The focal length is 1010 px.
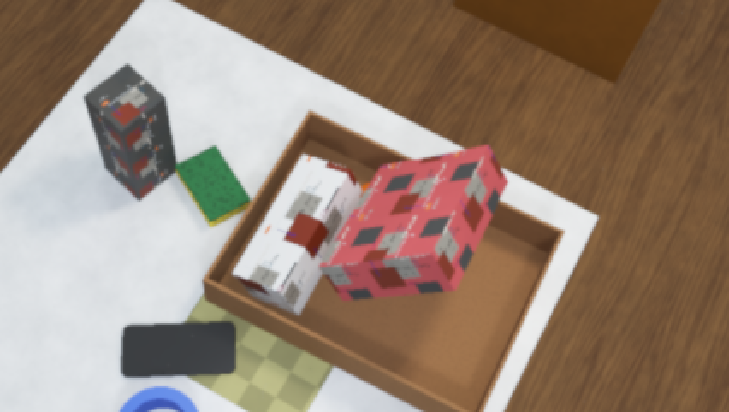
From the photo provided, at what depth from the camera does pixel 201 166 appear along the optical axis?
4.738 feet

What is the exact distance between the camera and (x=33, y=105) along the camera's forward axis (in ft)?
8.054

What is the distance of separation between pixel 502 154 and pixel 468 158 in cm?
122.7

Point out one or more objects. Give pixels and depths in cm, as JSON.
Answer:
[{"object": "phone", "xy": [178, 349], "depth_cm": 134.0}, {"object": "box", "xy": [132, 130], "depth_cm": 128.4}]

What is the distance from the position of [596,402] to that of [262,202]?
1.144 meters

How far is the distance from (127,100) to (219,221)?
0.233m

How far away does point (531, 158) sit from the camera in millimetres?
2505

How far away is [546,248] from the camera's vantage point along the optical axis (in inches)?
56.89

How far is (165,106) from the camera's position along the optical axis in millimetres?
1307

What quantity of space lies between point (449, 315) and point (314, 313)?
0.188 m

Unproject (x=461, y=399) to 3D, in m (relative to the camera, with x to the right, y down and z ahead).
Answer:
(0.129, 0.259, 1.347)

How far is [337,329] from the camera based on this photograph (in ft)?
4.516

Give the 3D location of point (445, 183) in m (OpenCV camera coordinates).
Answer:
(0.102, -0.028, 1.272)

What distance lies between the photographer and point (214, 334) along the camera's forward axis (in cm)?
135.3

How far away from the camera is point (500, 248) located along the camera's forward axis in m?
1.451
